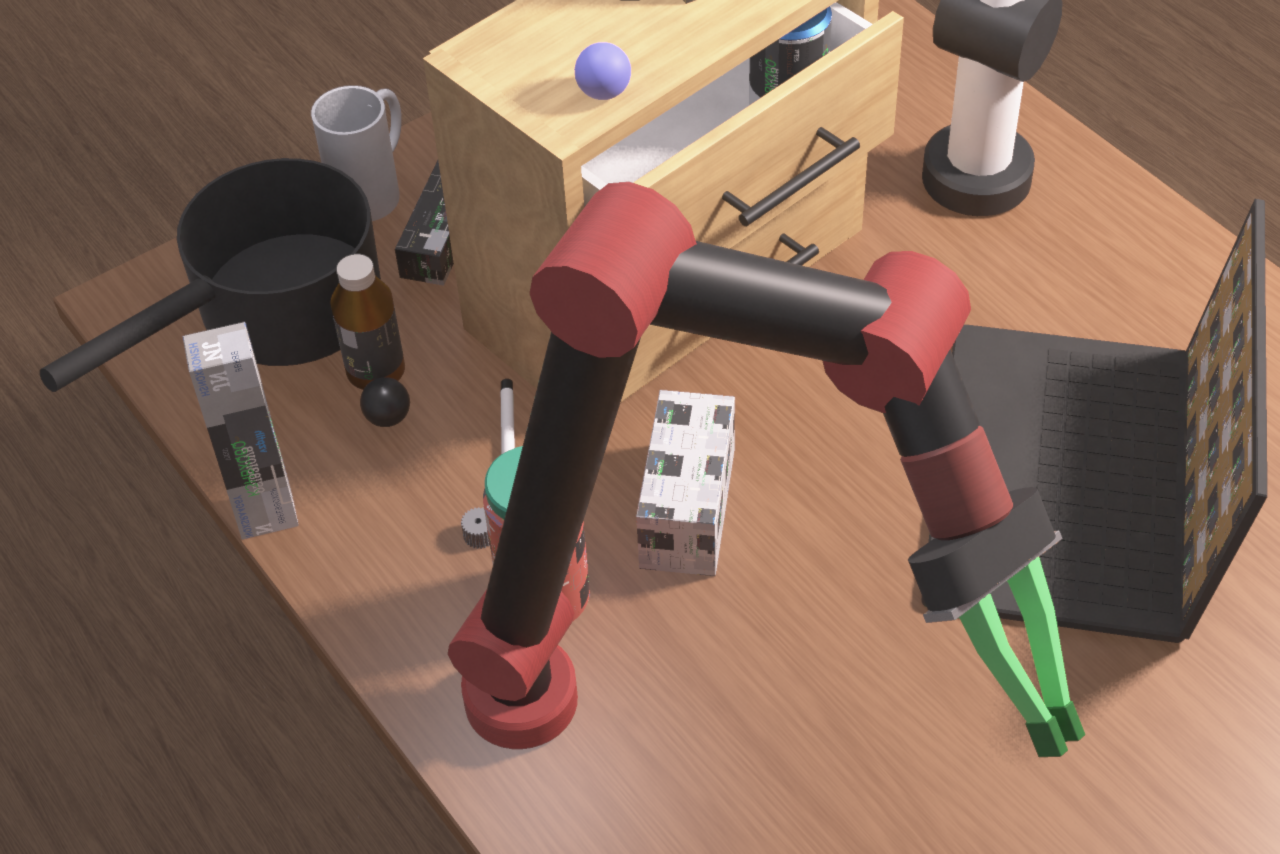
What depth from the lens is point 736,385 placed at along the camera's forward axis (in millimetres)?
1717

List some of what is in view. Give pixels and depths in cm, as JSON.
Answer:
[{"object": "box", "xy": [686, 483], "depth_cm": 155.9}, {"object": "bottle", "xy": [366, 323], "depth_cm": 166.1}]

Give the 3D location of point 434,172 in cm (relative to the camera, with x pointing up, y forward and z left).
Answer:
(23.8, 184.7, 19.2)

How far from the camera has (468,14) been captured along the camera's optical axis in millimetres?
3560

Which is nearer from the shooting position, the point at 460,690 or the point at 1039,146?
the point at 460,690

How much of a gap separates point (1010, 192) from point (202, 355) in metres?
0.771

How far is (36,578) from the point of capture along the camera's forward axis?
2.783m

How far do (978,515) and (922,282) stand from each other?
0.141 m

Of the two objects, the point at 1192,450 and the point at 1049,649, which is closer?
the point at 1049,649

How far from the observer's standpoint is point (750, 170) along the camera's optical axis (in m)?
1.547

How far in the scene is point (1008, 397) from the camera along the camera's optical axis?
5.519ft

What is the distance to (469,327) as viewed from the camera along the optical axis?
175.9 cm

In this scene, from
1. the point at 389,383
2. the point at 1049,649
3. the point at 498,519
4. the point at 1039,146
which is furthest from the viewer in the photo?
the point at 1039,146

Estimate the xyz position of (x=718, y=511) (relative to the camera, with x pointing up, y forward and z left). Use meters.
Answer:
(-0.067, 1.555, -0.062)

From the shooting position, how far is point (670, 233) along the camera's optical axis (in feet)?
3.515

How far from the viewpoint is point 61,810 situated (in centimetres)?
254.4

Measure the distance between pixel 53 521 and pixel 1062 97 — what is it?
1.792 meters

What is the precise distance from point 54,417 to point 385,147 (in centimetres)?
134.9
